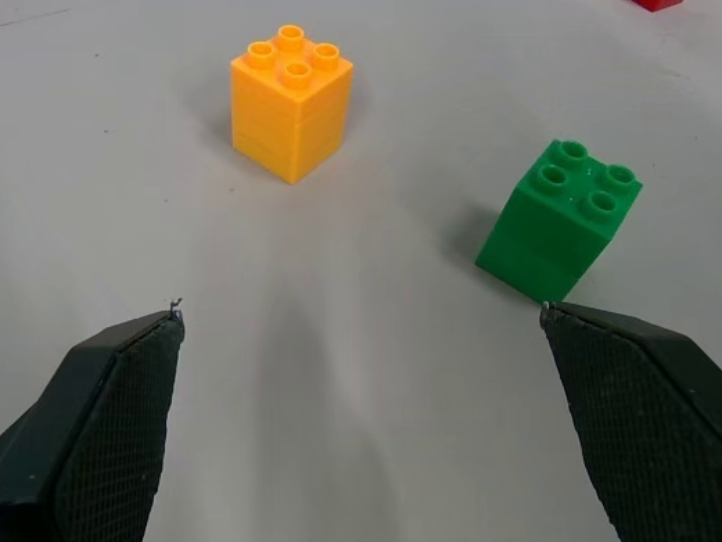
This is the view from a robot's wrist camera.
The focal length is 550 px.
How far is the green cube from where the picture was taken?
0.157 metres.

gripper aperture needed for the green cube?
0.030 metres.

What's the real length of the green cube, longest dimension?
0.047 metres.

